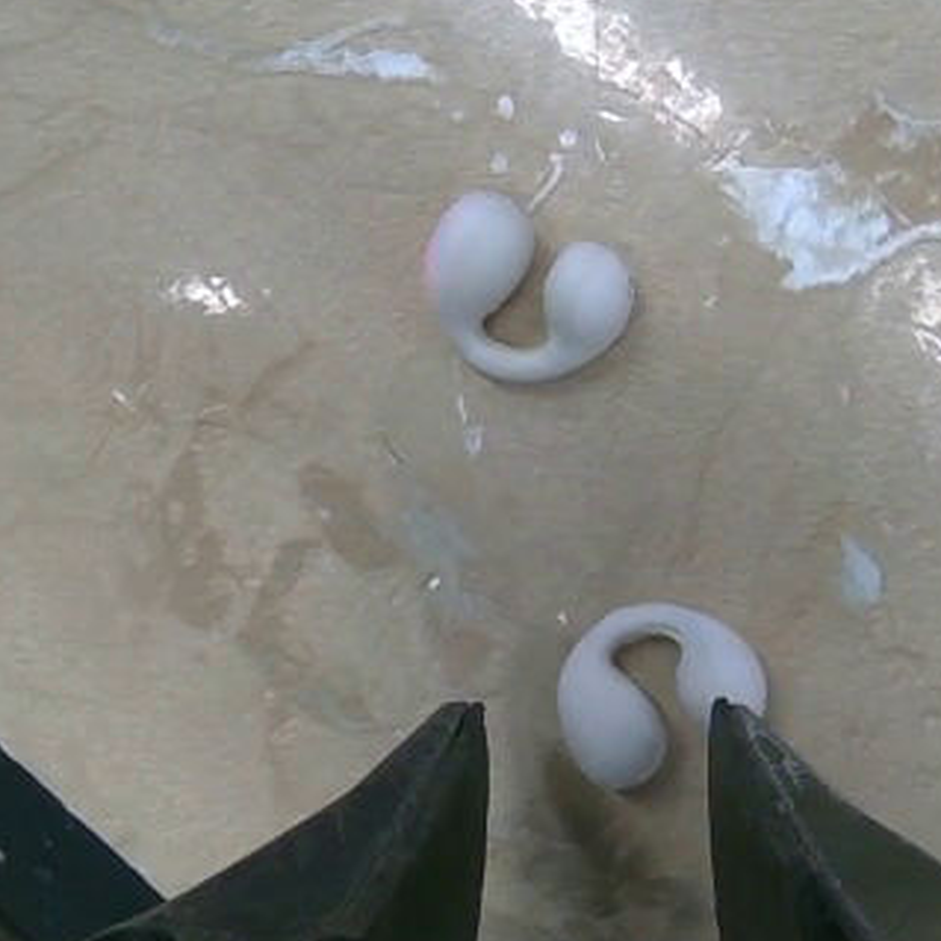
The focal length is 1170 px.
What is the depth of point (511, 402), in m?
0.164
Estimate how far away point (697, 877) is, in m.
0.166
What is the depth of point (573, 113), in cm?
15.9
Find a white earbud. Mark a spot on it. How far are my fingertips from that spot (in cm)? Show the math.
Where the fingertips would meet: pixel (593, 730), depth ≈ 14.9 cm
White earbud: pixel (479, 249), depth ≈ 15.0 cm
Ahead = object depth - fingertip depth = 15.0 - 14.9 = 0.1 cm
Right of the fingertips ≈ -1.5 cm
Down from the fingertips ≈ -6.2 cm
Straight-line distance = sqrt(ahead^2 + right^2 + down^2) = sqrt(0.1^2 + (-1.5)^2 + (-6.2)^2) = 6.4 cm
